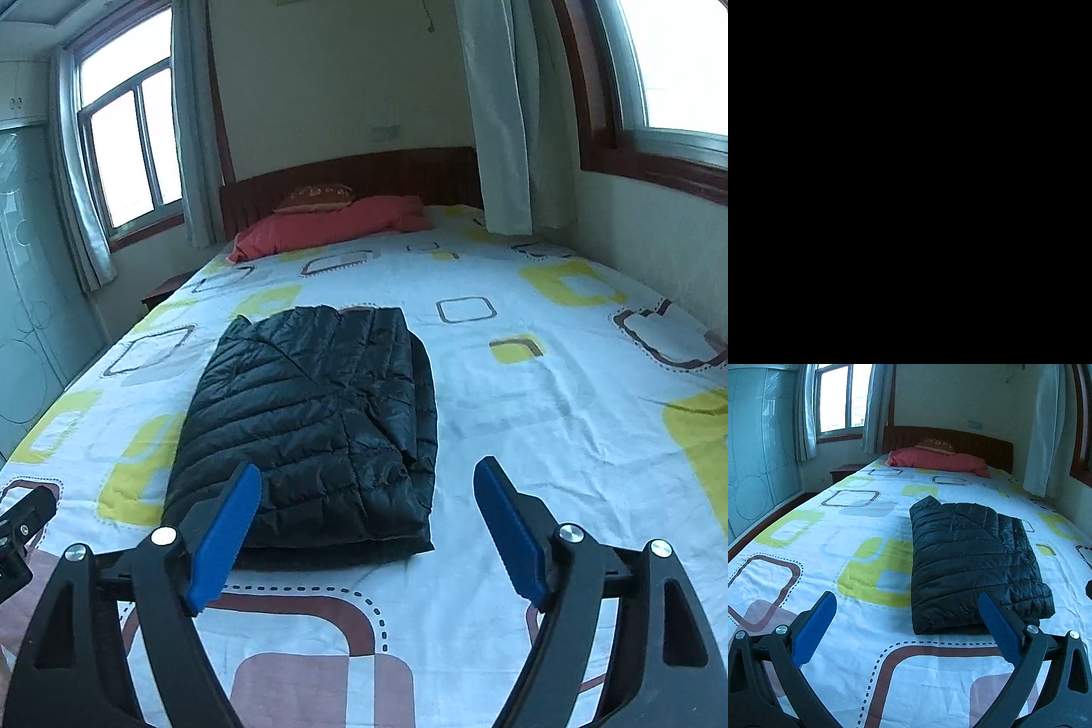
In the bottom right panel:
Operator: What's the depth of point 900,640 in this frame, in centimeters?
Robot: 25.3 cm
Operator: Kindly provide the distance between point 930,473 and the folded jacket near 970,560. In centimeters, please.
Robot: 103.6 cm
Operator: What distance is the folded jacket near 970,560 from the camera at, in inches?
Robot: 11.5 in
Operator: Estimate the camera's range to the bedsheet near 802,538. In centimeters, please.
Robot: 46.2 cm
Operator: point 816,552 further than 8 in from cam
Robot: Yes
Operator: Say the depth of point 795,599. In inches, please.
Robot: 11.4 in
